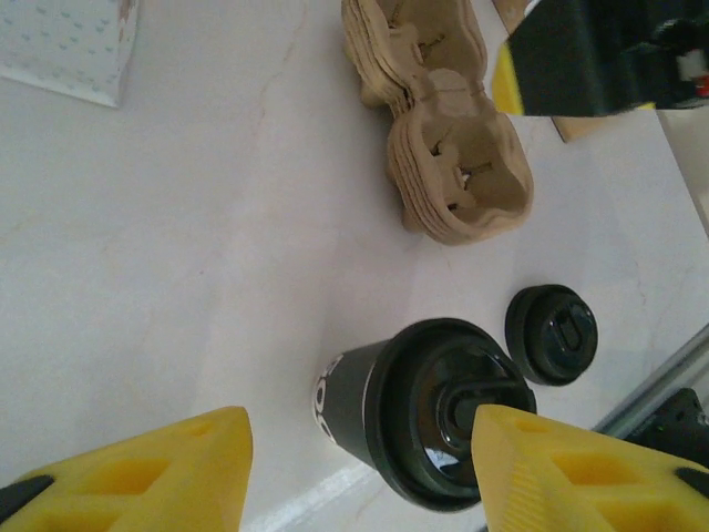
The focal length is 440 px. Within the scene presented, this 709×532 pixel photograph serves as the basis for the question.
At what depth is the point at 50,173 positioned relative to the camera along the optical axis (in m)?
0.245

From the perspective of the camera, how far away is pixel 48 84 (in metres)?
0.247

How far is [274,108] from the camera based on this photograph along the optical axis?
31.9cm

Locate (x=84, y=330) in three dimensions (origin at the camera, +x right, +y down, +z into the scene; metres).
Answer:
(-0.148, 0.036, 0.237)

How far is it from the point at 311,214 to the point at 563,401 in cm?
28.4

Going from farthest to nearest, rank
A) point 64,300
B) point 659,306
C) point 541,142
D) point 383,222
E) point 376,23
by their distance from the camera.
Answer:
point 659,306 → point 541,142 → point 383,222 → point 376,23 → point 64,300

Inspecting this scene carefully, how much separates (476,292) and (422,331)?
0.597 ft

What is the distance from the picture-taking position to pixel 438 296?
352mm

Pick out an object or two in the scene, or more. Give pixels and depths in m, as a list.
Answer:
- takeout coffee (427, 410): 0.187 m

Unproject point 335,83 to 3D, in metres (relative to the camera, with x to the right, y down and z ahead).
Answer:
(-0.016, -0.146, 0.349)

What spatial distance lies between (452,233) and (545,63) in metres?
0.126

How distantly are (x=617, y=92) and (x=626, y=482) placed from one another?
16.3cm

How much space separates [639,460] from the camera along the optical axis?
0.066m

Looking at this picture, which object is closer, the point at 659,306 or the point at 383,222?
the point at 383,222

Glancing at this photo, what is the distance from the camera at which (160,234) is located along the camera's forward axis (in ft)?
0.871

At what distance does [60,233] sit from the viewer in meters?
0.241

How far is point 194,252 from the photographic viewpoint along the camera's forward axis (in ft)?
0.894

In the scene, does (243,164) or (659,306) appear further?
(659,306)
